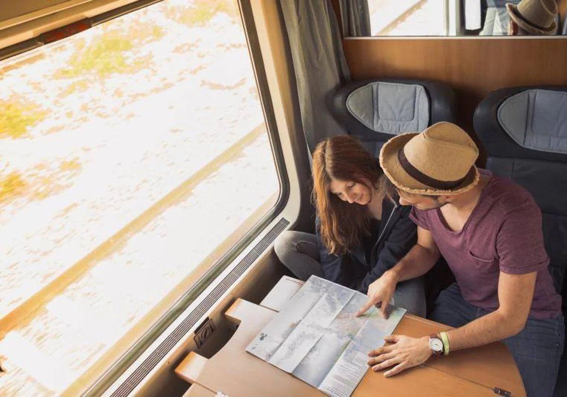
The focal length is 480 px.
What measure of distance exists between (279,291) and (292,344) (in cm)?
36

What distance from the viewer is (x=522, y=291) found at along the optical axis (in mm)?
1595

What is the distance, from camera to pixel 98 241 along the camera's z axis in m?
2.65

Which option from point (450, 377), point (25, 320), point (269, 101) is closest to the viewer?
point (450, 377)

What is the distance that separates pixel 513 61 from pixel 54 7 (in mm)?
2003

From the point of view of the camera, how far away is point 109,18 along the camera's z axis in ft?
6.02

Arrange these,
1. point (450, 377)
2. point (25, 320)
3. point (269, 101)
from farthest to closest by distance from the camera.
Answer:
point (269, 101) → point (25, 320) → point (450, 377)

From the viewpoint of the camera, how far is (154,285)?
8.84ft

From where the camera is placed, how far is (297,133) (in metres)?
2.91

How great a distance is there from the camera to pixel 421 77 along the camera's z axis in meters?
2.64

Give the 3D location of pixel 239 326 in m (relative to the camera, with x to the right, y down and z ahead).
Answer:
(-0.18, 0.53, 2.01)

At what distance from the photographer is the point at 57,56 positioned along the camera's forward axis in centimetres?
194

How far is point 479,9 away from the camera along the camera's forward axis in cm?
240

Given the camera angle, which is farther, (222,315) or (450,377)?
(222,315)

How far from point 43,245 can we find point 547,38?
8.39 feet

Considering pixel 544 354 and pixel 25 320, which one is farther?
pixel 25 320

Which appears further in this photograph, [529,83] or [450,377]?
[529,83]

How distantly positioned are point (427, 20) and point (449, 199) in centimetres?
133

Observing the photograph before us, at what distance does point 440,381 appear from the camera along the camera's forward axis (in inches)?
62.7

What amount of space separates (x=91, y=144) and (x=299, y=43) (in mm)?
1202

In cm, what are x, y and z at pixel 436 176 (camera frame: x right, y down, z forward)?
(49, -7, 154)

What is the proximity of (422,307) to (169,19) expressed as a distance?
5.85 feet

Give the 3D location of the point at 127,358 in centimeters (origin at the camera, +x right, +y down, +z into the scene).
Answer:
(-69, 71, 215)
